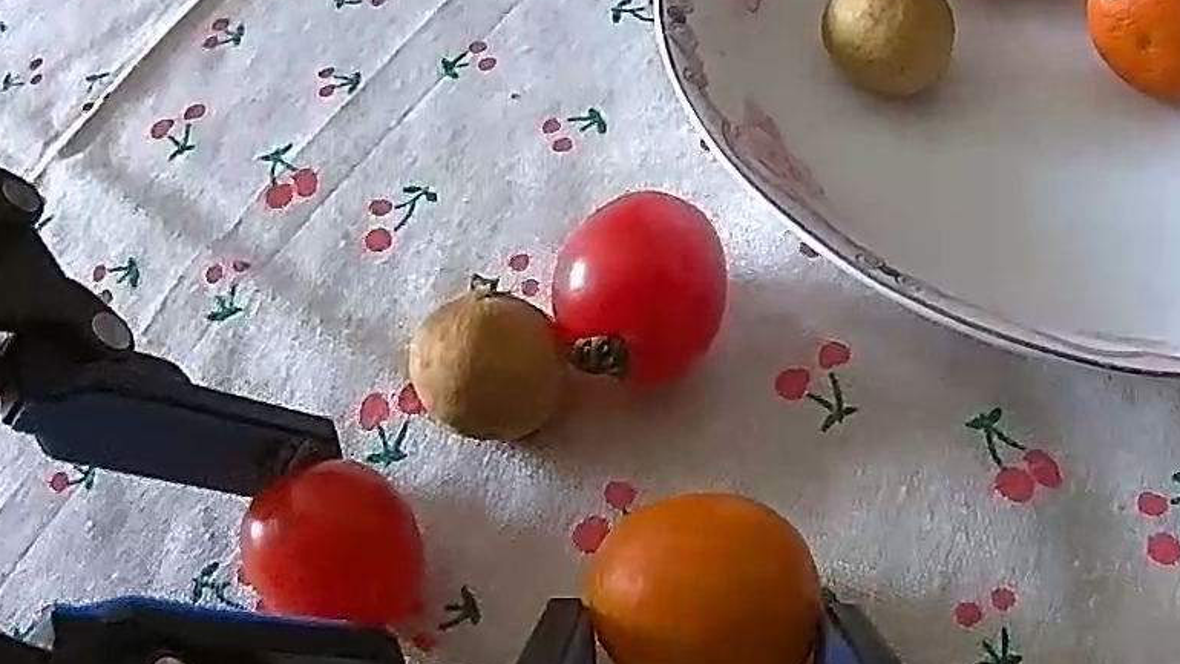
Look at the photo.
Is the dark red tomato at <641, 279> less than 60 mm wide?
yes
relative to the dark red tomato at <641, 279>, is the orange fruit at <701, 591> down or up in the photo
down
